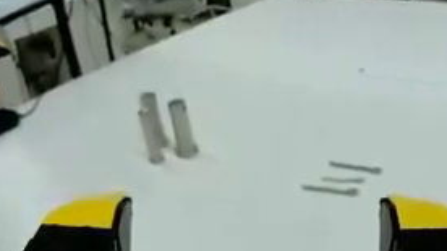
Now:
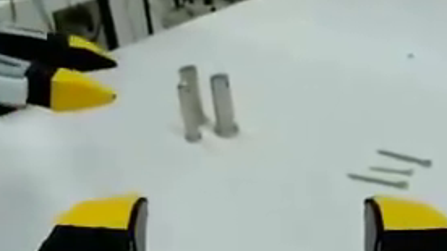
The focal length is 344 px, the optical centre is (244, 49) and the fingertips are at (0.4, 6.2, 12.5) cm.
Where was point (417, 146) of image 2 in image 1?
[368, 156]
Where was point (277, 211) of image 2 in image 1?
[239, 224]
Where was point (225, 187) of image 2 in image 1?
[189, 204]
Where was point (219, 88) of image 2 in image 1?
[177, 112]
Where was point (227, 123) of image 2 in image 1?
[187, 145]
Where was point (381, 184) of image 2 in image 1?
[333, 193]
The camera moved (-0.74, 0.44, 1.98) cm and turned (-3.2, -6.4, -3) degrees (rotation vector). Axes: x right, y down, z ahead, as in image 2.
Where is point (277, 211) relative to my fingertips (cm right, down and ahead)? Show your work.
Same point in image 1: (239, 224)
Lens distortion: too large to triangulate
Depth by eye ≈ 24.5 cm
Right of the camera ≈ 2.6 cm
Down from the camera ≈ 12.5 cm
Offset = (right, down, depth) - fingertips = (2.6, 12.5, 24.5) - (0.4, 6.2, 12.5) = (2.2, 6.3, 12.0) cm
Is that point where the fingertips would close? no
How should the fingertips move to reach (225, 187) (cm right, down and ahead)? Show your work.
Same point in image 1: (189, 204)
Lens distortion: too large to triangulate
Depth by eye ≈ 27.7 cm
Right of the camera ≈ -1.5 cm
Down from the camera ≈ 11.7 cm
Offset = (right, down, depth) - fingertips = (-1.5, 11.7, 27.7) - (0.4, 6.2, 12.5) = (-1.9, 5.5, 15.2) cm
Is that point where the fingertips would close? no
